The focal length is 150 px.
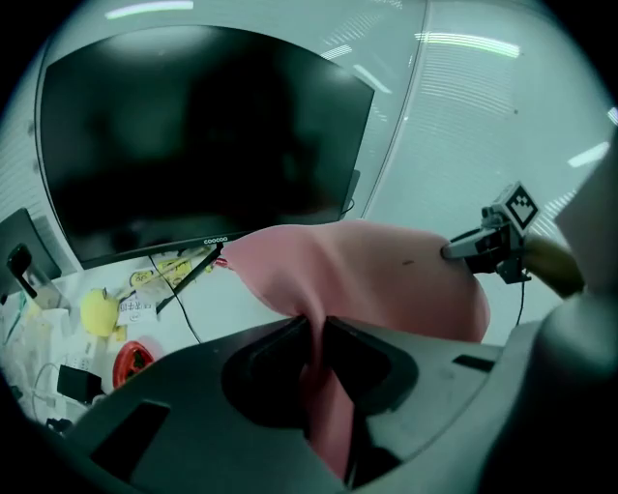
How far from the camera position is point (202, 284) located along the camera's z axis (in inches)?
11.41

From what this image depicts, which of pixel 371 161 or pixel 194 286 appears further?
pixel 371 161

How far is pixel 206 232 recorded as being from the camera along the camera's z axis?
23.6 cm

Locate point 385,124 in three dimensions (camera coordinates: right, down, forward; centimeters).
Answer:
(34.4, -55.8, 49.7)

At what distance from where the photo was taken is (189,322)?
221mm

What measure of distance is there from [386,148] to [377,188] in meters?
0.220

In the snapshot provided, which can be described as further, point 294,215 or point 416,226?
point 416,226

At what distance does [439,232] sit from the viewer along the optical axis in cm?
53.3

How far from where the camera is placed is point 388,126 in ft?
1.682

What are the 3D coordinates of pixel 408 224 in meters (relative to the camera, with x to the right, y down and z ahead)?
(0.501, -0.112, 0.646)

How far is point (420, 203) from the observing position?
1.892 ft

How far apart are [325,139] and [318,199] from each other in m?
0.129

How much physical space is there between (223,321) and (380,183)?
879 mm

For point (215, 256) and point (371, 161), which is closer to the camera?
point (215, 256)

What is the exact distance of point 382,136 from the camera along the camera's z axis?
0.538m

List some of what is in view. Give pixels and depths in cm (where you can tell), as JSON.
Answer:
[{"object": "paper label", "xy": [136, 306]}, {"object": "monitor", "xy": [192, 126]}, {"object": "table", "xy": [221, 311], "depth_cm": 26.0}]

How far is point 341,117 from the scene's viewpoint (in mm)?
229

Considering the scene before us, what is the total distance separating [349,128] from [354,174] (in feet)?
0.987
